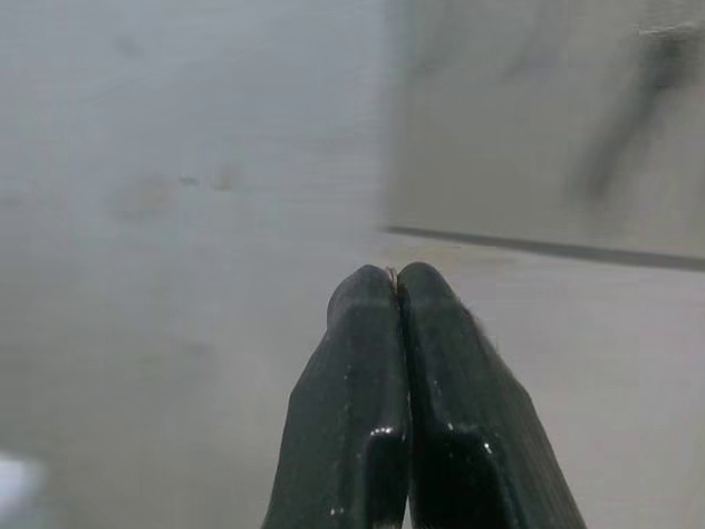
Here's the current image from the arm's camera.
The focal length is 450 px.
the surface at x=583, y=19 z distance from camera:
0.272 metres
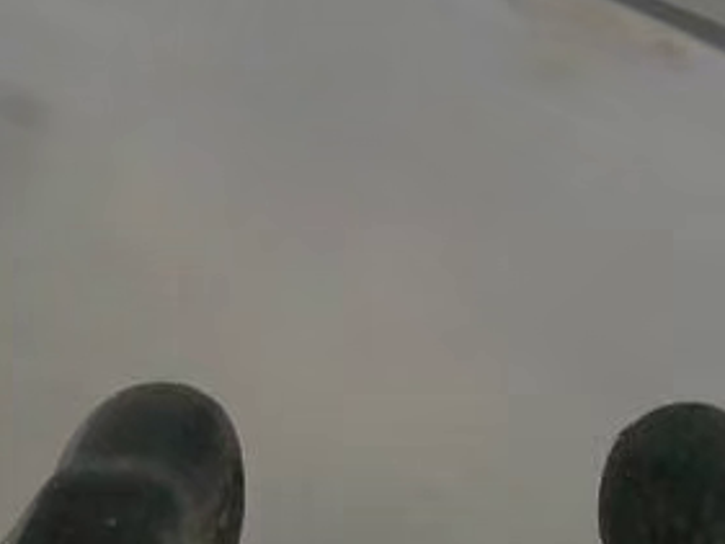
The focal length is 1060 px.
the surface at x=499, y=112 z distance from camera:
0.547 metres
